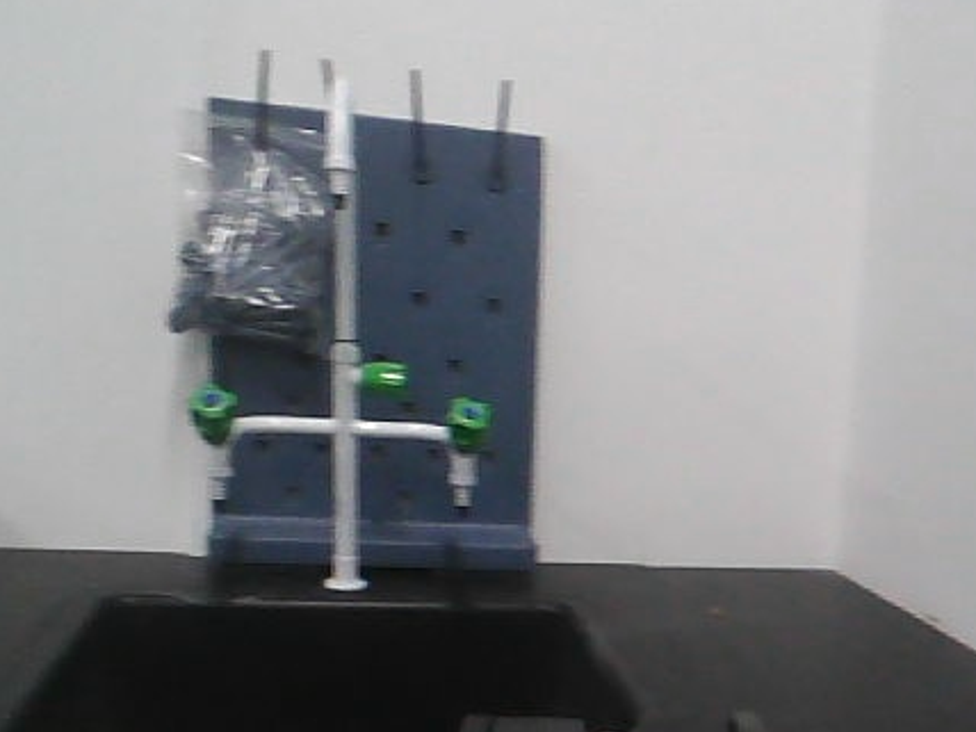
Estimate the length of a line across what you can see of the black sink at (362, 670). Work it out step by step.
Actual size ≈ 50.7 cm
Endpoints: (48, 673), (607, 668)
Size in pixels = √((607 - 48)² + (673 - 668)²) = 559 px
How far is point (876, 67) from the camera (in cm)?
149.0
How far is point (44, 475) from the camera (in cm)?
135.9
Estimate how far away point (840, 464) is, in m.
1.582
